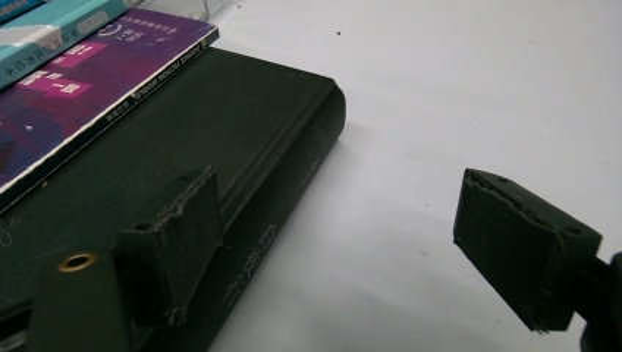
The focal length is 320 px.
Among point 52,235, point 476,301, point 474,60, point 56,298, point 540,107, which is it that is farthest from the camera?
point 474,60

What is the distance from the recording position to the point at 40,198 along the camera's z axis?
113 millimetres

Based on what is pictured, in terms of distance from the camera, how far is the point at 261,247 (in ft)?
0.397

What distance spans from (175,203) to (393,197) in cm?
11.2

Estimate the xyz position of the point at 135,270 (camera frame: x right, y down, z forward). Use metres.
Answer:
(-0.035, 0.019, 0.064)

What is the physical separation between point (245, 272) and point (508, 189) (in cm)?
8.7

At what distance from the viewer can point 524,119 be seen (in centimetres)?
19.0

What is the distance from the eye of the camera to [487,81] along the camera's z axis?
21.6 centimetres

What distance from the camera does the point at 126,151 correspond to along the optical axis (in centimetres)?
12.6

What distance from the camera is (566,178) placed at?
0.531 feet

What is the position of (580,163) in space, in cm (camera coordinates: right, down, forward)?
(14.3, -0.6, 16.8)

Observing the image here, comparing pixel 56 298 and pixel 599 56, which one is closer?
pixel 56 298

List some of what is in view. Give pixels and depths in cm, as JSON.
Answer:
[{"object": "black book", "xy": [222, 119], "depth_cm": 13.8}, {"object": "teal book", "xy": [46, 30], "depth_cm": 15.6}, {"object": "purple book", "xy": [90, 81], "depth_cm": 14.5}]

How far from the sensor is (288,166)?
5.03 inches

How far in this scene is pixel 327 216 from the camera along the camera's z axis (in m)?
0.151

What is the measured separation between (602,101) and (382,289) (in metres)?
0.194

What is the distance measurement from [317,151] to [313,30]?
0.526ft

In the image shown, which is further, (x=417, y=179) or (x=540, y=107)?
(x=540, y=107)
